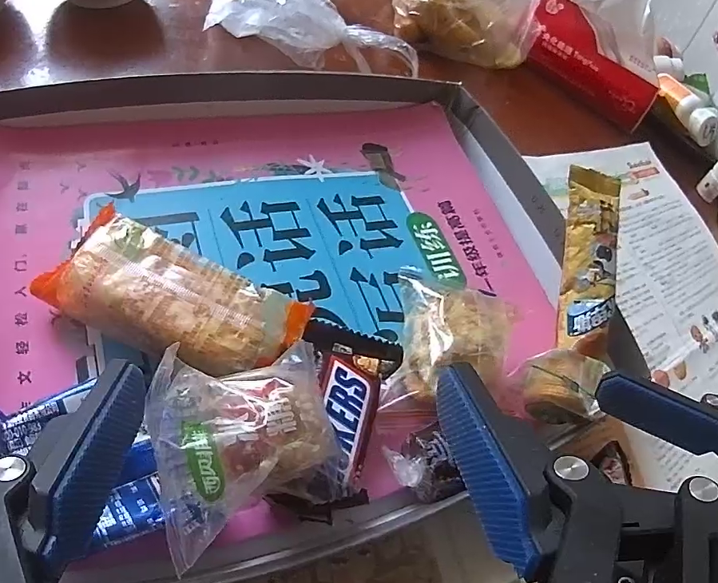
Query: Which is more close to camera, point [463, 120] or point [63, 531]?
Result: point [63, 531]
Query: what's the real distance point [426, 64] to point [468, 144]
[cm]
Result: about 14.2 cm
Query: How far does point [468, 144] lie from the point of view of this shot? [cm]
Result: about 30.7 cm
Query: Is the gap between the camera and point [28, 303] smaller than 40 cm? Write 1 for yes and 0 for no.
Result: 1
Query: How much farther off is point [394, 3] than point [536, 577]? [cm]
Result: about 34.7 cm
